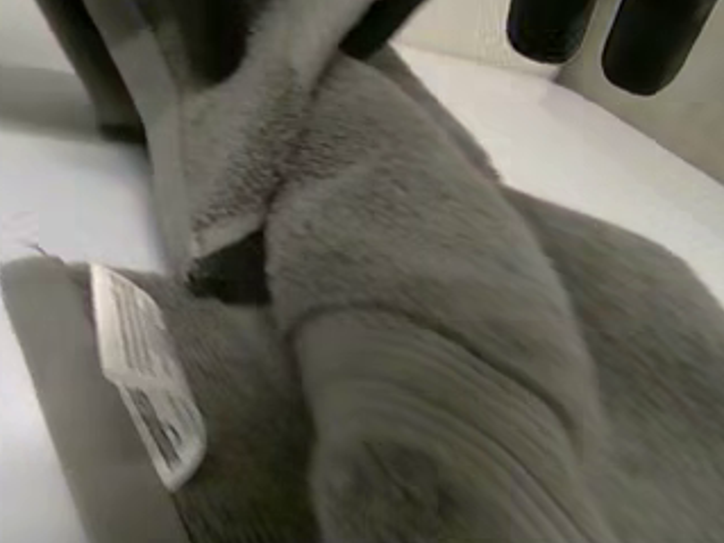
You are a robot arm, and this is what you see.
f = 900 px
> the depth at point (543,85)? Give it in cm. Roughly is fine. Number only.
92
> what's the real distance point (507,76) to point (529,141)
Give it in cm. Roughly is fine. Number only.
21
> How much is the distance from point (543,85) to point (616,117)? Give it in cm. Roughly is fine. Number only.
8
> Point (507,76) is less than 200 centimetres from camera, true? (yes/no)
yes
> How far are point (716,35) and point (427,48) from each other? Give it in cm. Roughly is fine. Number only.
26
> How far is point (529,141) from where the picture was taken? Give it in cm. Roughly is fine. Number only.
71
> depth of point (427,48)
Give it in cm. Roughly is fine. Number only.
85
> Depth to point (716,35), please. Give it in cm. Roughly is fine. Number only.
83
